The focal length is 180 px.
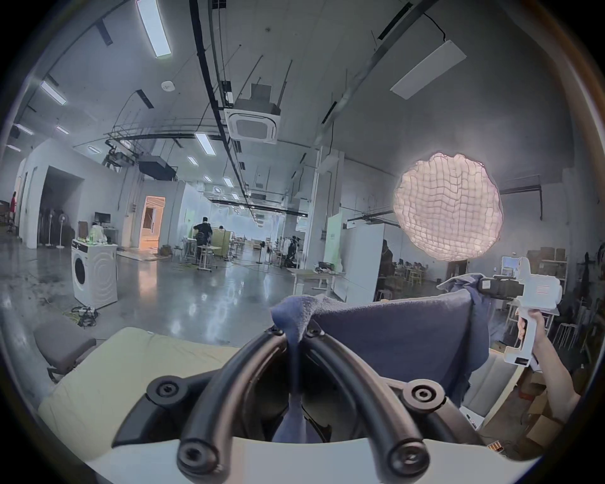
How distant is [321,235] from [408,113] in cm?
491.3

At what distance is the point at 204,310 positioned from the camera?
8.212ft

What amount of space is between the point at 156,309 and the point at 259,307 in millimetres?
1838

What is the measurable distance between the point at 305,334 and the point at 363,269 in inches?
140.42

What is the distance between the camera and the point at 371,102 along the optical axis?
139.54 inches

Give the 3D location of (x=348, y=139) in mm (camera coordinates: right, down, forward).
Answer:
(1609, -3601, 5442)

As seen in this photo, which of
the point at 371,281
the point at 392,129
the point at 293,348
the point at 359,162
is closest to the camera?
the point at 293,348

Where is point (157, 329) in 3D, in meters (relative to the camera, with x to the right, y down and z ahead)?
(-1.808, 1.073, 1.564)

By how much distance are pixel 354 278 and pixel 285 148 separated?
18.474 ft

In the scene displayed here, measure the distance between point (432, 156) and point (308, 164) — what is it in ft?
22.14

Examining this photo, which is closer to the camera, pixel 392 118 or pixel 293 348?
pixel 293 348

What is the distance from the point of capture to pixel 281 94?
3.72 m

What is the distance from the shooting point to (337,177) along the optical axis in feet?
21.38

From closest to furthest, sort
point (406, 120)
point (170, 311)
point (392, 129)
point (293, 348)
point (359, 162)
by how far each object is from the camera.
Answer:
point (293, 348) < point (170, 311) < point (406, 120) < point (392, 129) < point (359, 162)

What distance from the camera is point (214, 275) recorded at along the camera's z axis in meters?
4.66

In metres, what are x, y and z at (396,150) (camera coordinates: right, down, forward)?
(3.353, -3.304, 5.266)

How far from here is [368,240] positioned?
11.101ft

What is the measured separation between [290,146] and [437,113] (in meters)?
5.22

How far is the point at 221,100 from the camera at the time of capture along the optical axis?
272.7 cm

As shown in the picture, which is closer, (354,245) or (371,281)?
(371,281)

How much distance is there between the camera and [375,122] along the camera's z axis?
4.28 meters

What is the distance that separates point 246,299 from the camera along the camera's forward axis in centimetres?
348.7

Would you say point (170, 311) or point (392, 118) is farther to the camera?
point (392, 118)
